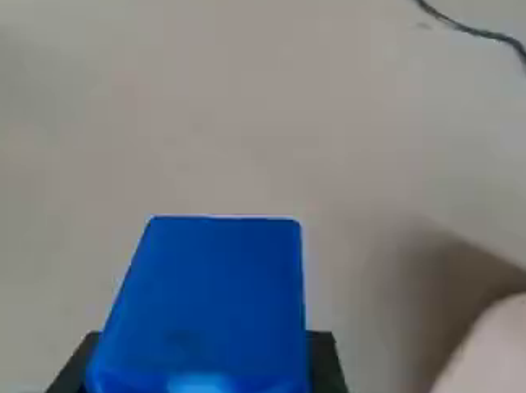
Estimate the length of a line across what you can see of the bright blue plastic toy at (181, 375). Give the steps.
Actual span ≈ 4.3 cm
Opposite edges: (87, 378), (306, 373)
Apparent span = √((306 − 87)² + (378 − 373)²) = 219 px
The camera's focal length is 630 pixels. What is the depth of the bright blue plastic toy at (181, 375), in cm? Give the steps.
Depth = focal length × actual span / apparent span = 630 × 4.3 / 219 = 12.4 cm
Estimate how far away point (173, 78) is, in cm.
43.4
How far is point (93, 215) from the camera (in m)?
0.457
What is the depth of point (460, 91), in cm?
43.8
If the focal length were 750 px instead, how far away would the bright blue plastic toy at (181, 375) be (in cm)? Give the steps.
Depth = focal length × actual span / apparent span = 750 × 4.3 / 219 = 14.7 cm
